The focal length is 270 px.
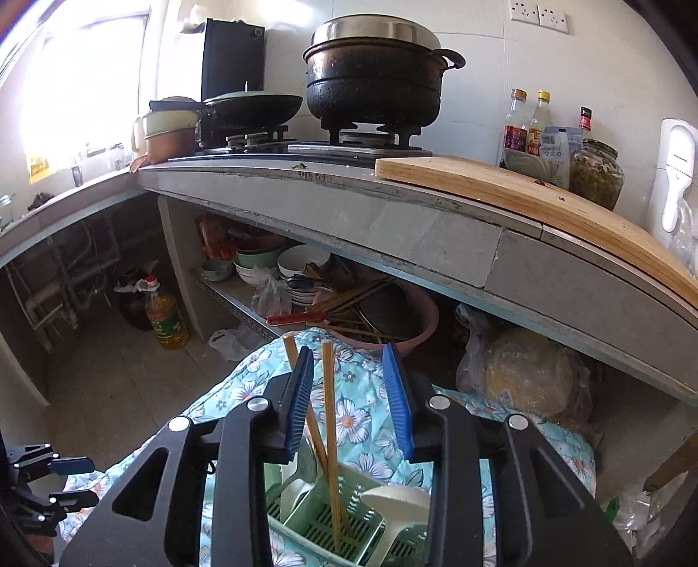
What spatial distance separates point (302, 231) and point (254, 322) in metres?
0.471

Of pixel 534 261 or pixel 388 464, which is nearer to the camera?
pixel 534 261

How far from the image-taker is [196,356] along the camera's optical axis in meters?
1.006

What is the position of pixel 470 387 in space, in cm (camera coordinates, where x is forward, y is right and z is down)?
(47.0, 25.0, 19.9)

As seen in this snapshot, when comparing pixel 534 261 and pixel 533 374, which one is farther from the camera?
pixel 533 374

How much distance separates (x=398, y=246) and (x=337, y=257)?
0.499 meters

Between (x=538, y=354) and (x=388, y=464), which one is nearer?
(x=388, y=464)

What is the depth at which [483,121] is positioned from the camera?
1.813 feet

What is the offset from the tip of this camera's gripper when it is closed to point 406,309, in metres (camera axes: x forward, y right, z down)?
(0.492, 0.141, 0.013)

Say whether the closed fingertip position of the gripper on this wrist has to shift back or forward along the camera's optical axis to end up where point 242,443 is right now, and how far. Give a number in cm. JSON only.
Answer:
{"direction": "back", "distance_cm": 6.9}

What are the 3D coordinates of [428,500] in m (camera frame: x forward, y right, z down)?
(0.106, 0.044, 0.115)

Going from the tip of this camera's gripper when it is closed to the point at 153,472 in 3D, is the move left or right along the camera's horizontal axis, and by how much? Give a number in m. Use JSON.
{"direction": "left", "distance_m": 0.054}

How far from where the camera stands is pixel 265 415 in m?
0.074

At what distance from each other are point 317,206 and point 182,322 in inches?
41.76

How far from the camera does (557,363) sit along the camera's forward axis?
33.6cm

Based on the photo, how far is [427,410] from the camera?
0.077 meters

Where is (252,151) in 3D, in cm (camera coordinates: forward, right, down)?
(47.1, -18.9, -27.7)

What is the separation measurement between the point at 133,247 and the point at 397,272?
1.557m

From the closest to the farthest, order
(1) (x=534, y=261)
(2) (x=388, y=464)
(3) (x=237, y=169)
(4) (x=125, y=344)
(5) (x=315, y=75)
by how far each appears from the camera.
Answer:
(1) (x=534, y=261)
(2) (x=388, y=464)
(3) (x=237, y=169)
(5) (x=315, y=75)
(4) (x=125, y=344)

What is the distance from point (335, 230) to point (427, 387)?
21.6 cm

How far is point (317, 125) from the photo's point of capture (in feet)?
2.871

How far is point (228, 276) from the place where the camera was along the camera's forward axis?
2.761 ft

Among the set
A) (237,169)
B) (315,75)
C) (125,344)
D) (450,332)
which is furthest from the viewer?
(125,344)

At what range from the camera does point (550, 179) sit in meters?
0.369

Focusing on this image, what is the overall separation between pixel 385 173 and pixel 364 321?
0.376 metres

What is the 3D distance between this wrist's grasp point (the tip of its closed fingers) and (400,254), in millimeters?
143

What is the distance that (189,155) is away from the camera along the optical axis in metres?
0.711
